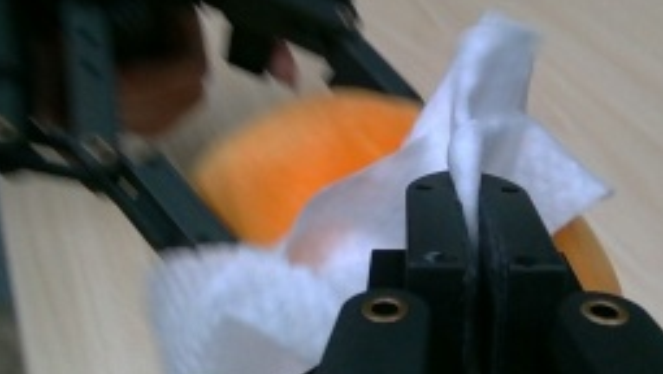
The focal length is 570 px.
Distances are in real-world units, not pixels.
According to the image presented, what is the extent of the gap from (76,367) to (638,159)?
0.259m

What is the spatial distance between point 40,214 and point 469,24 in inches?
10.08

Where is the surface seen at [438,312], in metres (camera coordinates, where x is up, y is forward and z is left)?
(-0.016, 0.073, -0.014)

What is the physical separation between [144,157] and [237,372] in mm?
73

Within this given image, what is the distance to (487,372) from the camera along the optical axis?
2.99 inches

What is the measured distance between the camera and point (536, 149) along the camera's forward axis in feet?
0.404

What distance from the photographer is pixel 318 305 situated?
9.7 cm

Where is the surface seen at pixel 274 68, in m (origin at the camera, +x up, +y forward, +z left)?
(0.044, 0.213, 0.020)

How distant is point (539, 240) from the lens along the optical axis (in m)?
0.076

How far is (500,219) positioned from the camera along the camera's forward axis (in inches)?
3.28

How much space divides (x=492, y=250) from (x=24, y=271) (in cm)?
24.4

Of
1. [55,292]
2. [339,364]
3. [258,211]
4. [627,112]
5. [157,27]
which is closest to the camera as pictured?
[339,364]

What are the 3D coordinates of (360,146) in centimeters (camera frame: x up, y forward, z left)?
(1.0, 13.6, -0.7)

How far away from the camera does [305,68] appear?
337mm

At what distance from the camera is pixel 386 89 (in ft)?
0.579

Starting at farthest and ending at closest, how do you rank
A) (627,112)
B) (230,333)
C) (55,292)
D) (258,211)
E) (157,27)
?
1. (627,112)
2. (55,292)
3. (157,27)
4. (258,211)
5. (230,333)

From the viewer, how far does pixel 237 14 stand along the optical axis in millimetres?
188

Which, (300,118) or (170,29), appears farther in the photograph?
(170,29)

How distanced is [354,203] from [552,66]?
0.790 feet

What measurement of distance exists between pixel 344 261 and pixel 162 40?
0.446 feet

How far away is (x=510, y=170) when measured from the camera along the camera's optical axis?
0.123 meters

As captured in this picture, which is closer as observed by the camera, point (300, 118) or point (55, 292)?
point (300, 118)

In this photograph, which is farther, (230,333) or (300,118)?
(300,118)
